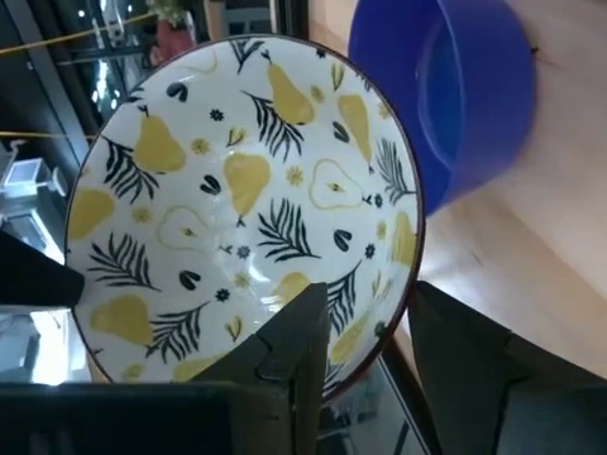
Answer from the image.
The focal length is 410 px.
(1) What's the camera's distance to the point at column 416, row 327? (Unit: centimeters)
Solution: ~9.6 cm.
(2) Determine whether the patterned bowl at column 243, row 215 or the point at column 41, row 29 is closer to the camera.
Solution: The patterned bowl at column 243, row 215.
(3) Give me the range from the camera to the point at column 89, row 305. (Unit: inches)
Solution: ~6.0 in.
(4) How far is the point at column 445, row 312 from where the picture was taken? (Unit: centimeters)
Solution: ~8.3 cm.
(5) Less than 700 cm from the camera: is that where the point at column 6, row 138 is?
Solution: Yes.
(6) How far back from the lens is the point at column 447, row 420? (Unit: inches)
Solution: ~3.1 in.
